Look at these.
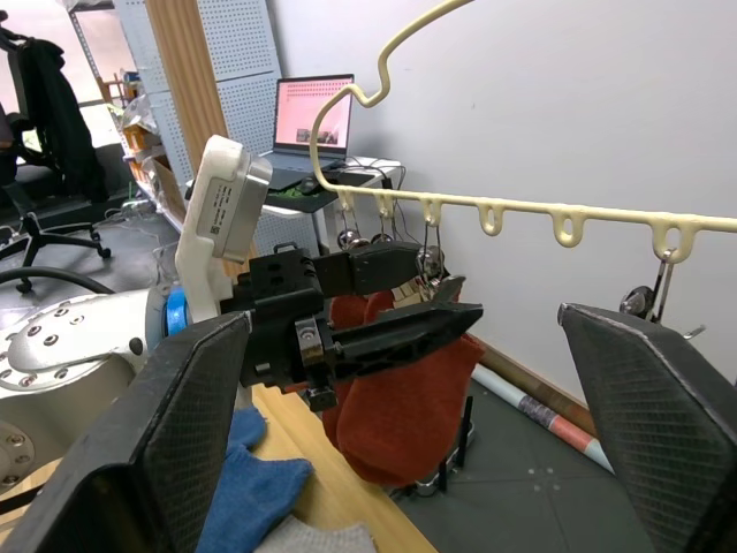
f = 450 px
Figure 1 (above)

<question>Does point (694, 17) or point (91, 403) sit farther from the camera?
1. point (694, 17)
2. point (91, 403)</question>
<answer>1. point (694, 17)</answer>
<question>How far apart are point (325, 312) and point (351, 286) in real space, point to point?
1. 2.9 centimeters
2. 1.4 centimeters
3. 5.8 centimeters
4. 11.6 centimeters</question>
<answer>3. 5.8 centimeters</answer>
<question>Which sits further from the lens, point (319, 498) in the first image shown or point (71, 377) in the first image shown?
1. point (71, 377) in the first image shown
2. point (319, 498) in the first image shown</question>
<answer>2. point (319, 498) in the first image shown</answer>
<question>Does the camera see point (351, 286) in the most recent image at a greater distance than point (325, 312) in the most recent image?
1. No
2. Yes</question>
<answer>2. Yes</answer>
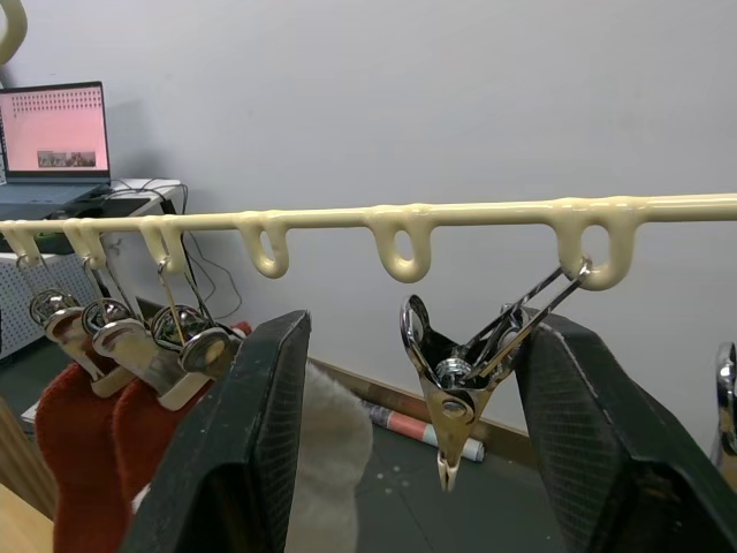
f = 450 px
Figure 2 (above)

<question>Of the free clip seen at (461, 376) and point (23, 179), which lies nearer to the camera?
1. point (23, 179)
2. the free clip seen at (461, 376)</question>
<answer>2. the free clip seen at (461, 376)</answer>
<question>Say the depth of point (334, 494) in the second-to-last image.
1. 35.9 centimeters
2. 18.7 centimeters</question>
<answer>1. 35.9 centimeters</answer>
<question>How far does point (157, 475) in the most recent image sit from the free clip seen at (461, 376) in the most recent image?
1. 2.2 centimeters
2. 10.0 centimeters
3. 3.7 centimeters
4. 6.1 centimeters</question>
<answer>4. 6.1 centimeters</answer>
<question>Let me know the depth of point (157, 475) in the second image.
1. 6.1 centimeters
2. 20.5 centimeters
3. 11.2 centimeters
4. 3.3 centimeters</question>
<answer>1. 6.1 centimeters</answer>
